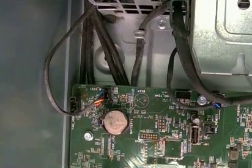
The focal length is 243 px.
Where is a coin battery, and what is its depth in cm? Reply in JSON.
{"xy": [114, 121], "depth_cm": 19.9}
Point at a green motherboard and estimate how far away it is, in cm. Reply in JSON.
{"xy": [168, 150], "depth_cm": 20.4}
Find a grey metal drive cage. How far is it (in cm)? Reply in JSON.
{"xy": [241, 0], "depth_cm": 12.0}
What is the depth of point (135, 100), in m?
0.204
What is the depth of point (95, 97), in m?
0.205
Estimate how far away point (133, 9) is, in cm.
19.6
